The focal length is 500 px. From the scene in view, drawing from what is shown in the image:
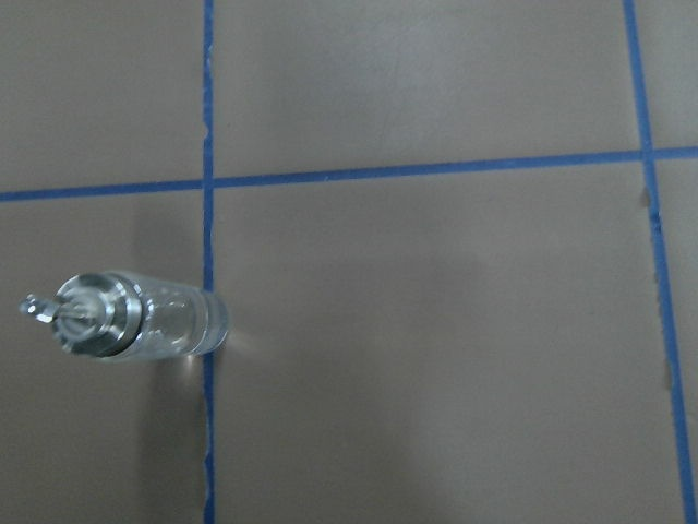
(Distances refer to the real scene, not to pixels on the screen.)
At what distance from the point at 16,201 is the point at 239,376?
0.932 feet

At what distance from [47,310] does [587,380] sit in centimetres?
40.9

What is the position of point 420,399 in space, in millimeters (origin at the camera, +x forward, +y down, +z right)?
(442, 122, 61)

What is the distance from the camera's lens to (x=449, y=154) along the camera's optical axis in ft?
1.53

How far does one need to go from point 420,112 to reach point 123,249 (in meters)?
0.31

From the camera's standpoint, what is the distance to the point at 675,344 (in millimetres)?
430

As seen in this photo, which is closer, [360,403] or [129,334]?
[129,334]

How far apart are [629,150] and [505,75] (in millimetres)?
130

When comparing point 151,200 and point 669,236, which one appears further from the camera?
point 151,200

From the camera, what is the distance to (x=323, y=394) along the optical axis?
1.473ft

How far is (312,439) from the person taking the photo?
1.460ft

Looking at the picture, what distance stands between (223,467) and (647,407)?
0.37 metres

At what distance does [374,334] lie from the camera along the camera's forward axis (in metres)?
0.45

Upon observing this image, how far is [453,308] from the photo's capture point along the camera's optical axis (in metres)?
0.45

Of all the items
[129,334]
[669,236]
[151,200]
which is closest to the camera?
[129,334]

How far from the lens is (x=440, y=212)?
46.1cm

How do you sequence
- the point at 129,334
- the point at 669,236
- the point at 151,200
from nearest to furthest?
the point at 129,334, the point at 669,236, the point at 151,200

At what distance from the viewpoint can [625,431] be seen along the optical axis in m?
0.42

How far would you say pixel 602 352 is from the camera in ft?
1.43

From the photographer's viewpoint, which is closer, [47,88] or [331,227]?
[331,227]

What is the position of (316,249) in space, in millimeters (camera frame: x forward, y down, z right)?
(466, -10, -31)

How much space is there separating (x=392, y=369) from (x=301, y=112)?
0.836 ft

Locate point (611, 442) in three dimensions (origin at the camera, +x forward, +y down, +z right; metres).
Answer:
(0.425, 0.154, 0.220)
